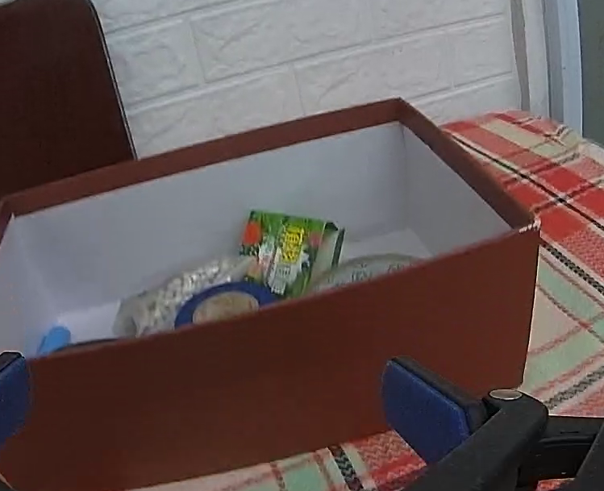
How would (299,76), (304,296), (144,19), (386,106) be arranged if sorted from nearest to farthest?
(304,296)
(386,106)
(144,19)
(299,76)

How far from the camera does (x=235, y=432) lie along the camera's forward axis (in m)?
0.27

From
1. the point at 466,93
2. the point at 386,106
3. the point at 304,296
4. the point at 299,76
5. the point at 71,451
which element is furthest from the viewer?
the point at 466,93

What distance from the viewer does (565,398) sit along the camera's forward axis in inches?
11.36

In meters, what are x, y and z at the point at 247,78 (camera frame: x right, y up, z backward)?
(-0.052, 0.166, -0.579)

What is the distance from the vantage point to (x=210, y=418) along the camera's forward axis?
262 millimetres

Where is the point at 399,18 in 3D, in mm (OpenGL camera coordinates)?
(111, 242, -611)

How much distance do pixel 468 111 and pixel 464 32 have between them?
95mm

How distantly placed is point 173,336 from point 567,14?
2.095 feet

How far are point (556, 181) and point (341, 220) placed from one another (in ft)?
0.64

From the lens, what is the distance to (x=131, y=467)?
273 mm

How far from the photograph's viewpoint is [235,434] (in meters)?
0.27

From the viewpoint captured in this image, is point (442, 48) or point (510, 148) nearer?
point (510, 148)

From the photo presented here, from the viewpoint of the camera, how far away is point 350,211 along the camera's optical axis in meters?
0.43

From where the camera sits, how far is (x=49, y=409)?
240 millimetres

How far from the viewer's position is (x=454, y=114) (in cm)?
68.4

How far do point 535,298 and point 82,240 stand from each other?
0.30 meters

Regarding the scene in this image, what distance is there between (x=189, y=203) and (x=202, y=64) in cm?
21.7

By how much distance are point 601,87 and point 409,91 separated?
301mm

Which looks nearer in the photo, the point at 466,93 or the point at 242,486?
the point at 242,486

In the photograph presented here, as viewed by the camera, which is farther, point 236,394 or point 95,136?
point 95,136

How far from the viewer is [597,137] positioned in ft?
2.47

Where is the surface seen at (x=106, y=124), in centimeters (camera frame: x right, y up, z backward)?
(-17.8, 11.1, -52.3)
